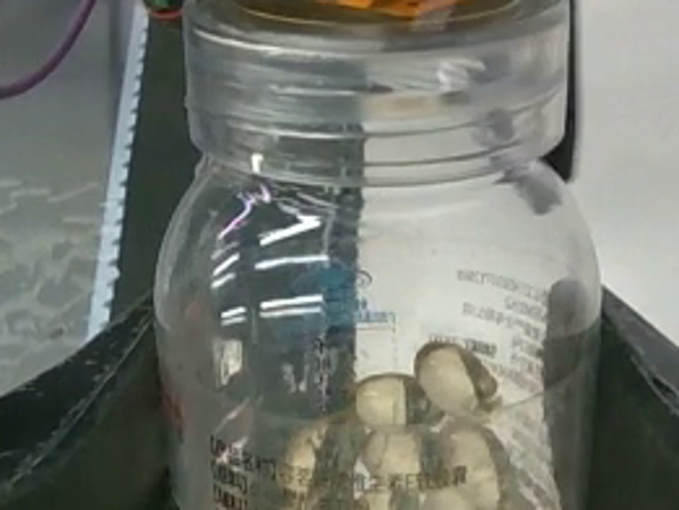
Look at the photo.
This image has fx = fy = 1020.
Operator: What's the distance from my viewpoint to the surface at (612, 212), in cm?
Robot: 39.8 centimetres
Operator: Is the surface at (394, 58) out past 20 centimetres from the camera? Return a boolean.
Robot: false
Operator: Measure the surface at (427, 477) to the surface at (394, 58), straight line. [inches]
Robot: 1.6 inches
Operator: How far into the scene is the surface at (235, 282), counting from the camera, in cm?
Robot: 9.9 centimetres
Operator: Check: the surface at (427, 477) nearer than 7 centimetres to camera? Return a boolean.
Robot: false
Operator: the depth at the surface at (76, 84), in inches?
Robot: 22.5 inches
